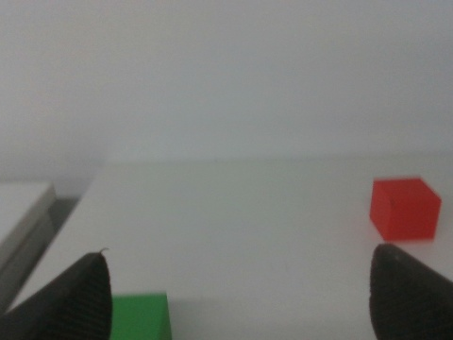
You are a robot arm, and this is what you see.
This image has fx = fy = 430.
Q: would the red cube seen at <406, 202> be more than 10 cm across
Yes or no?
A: No
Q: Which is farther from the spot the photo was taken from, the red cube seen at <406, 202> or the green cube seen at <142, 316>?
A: The red cube
